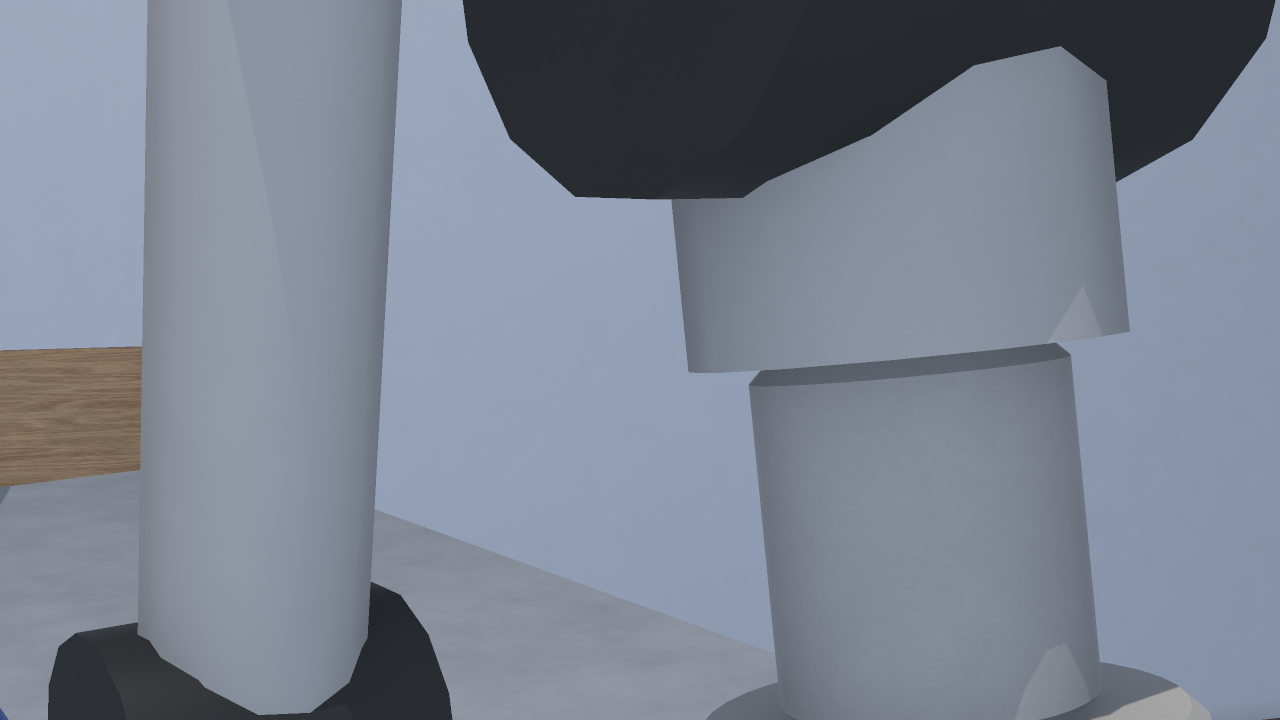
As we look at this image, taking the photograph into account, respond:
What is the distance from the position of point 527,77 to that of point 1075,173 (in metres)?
0.084

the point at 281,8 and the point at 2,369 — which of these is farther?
the point at 2,369

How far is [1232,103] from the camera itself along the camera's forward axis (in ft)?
9.640

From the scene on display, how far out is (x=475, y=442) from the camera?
2616mm

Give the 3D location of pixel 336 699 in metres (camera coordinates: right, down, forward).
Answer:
(-0.091, 0.102, 0.480)

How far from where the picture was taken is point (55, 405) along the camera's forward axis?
6.580ft

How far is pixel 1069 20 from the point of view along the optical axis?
0.226 meters

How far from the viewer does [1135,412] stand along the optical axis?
296.4 cm

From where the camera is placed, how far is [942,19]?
0.694 feet

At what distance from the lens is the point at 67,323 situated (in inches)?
95.04

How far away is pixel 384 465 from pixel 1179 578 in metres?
1.526

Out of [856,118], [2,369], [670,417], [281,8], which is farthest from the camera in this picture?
[670,417]

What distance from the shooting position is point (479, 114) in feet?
8.364

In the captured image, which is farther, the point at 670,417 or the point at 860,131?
the point at 670,417

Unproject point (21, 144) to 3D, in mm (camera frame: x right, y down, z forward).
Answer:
(-912, -318, 2364)

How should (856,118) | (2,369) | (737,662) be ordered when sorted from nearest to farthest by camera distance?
1. (856,118)
2. (737,662)
3. (2,369)

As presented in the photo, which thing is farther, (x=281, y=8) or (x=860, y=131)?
(x=281, y=8)

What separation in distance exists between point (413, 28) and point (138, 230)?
1.717 feet

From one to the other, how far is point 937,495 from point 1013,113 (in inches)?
2.18

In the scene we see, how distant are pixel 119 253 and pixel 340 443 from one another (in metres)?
2.093

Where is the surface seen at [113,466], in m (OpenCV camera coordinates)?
(-0.669, 0.135, 2.035)

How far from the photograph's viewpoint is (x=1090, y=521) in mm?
2967

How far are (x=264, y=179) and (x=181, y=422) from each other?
0.243 ft
